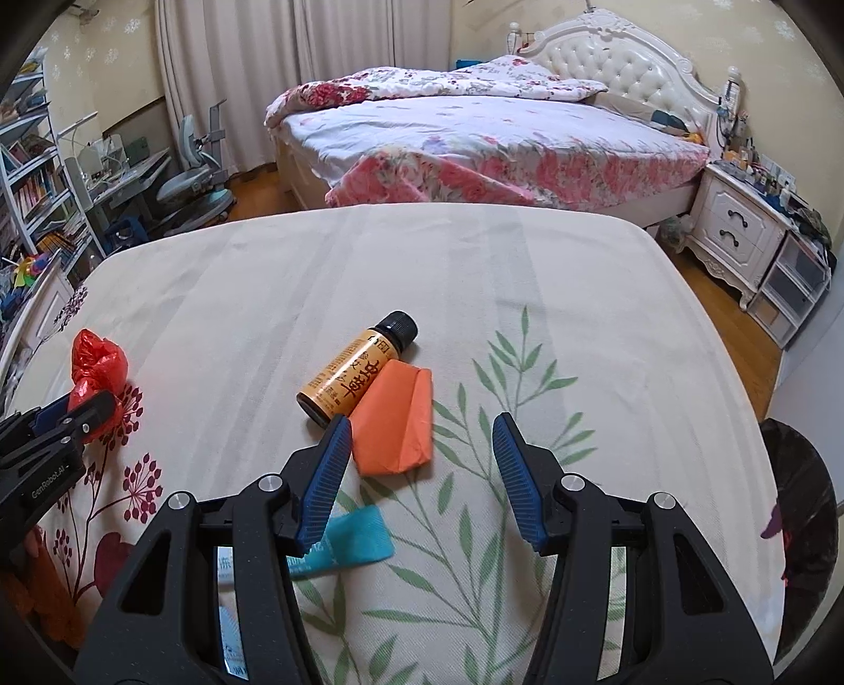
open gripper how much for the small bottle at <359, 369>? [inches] About 0.8 inches.
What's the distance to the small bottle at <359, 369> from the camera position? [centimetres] Its depth is about 15.0 centimetres.
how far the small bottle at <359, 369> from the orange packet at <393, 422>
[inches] That's roughly 1.2 inches.
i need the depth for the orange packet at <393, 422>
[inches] 5.4 inches from the camera.
